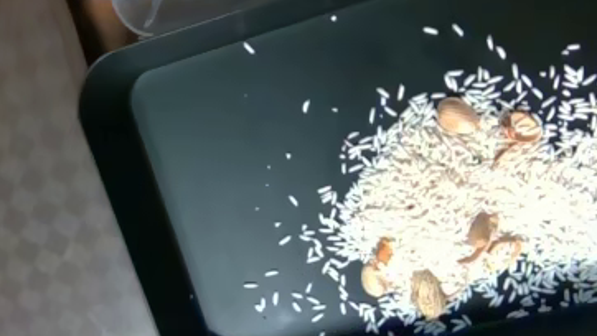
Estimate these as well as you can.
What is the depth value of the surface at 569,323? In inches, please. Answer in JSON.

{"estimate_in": 10.5}

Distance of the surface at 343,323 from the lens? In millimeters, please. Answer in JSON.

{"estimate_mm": 273}

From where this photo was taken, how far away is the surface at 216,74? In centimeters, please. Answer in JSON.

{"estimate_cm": 24.8}

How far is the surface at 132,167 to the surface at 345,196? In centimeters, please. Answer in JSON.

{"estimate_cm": 10.2}

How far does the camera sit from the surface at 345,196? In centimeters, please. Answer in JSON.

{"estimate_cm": 25.9}

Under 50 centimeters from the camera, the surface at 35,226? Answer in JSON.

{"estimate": true}

